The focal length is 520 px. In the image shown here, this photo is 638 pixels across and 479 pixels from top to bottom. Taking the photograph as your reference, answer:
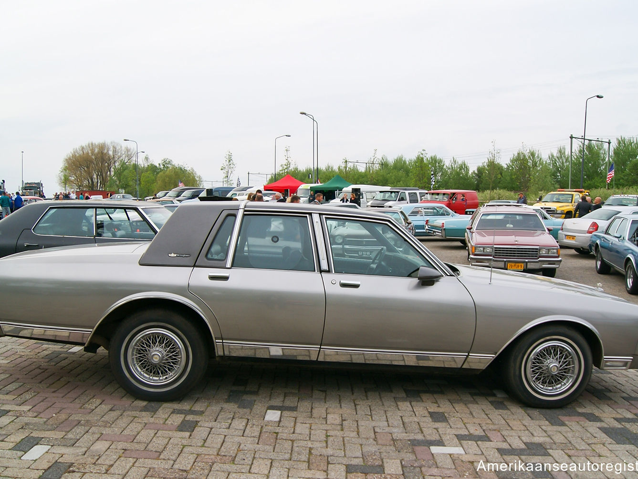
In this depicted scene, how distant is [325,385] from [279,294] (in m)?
1.12

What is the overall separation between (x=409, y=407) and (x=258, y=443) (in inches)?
52.6

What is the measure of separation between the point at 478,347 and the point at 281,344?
159cm

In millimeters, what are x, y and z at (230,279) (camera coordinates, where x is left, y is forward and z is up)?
(715, 4160, -319)

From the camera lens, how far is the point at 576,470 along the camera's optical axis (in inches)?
128

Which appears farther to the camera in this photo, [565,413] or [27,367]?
[27,367]

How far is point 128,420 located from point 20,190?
8399cm

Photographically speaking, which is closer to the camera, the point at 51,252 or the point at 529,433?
the point at 529,433

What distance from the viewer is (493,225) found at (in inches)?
488

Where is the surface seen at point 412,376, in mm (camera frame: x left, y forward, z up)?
(-906, 5013, -1323)

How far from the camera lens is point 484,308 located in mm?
4149

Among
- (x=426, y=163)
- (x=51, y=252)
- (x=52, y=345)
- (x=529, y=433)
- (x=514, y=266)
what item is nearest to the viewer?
(x=529, y=433)

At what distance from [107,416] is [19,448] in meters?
0.65

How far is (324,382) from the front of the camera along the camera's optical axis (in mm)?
4762

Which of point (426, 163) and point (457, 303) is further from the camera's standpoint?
point (426, 163)

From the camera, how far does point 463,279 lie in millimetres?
4339

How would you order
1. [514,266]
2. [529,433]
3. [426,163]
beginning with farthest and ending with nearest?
[426,163] > [514,266] > [529,433]

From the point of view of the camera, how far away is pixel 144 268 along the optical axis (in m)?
4.24

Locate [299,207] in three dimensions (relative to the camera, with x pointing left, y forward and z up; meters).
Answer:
(0.16, 4.45, 0.27)

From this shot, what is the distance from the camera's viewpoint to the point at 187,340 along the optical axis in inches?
162

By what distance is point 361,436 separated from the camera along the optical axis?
144 inches

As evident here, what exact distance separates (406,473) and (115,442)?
194cm

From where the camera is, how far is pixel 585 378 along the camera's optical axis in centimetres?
422
